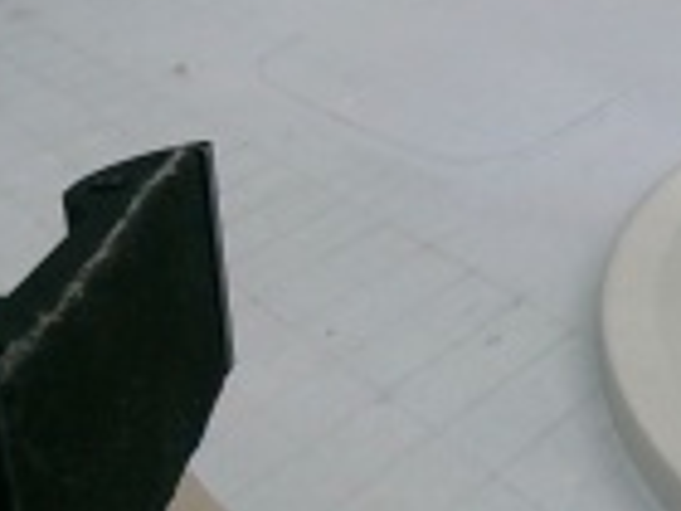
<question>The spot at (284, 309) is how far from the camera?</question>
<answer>about 29.8 cm</answer>
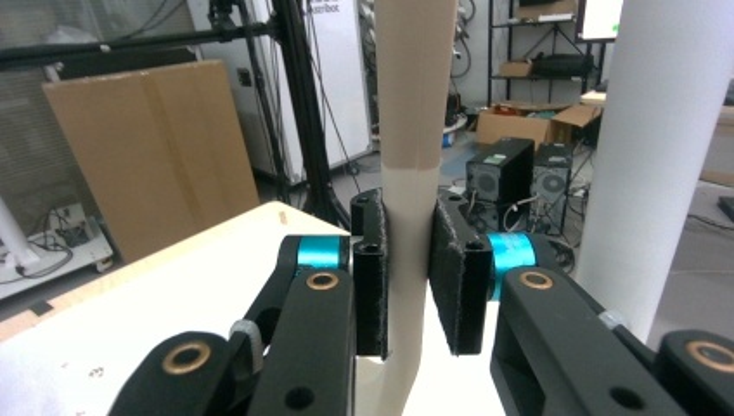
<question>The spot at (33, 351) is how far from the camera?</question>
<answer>about 48.3 cm</answer>
